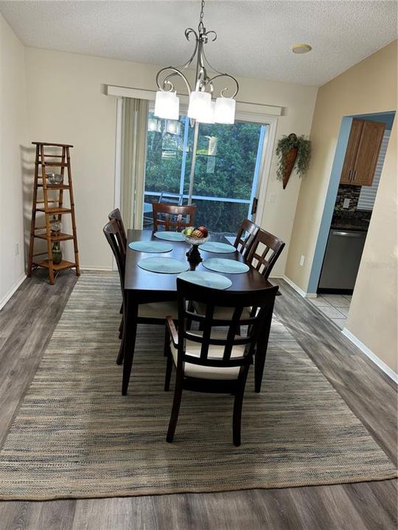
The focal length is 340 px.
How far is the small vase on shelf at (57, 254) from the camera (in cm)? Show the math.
Edges: (56, 242), (57, 264)
True size ≈ 27.0 cm
Apparent size = √((57 − 56)² + (264 − 242)²) = 22 px
Depth = focal length × true size / apparent size = 340 × 27.0 / 22 = 417.3 cm
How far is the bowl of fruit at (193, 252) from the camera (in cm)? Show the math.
Edges: (190, 227), (195, 268)
True size ≈ 31.8 cm
Apparent size = √((195 − 190)² + (268 − 227)²) = 41 px
Depth = focal length × true size / apparent size = 340 × 31.8 / 41 = 263.7 cm
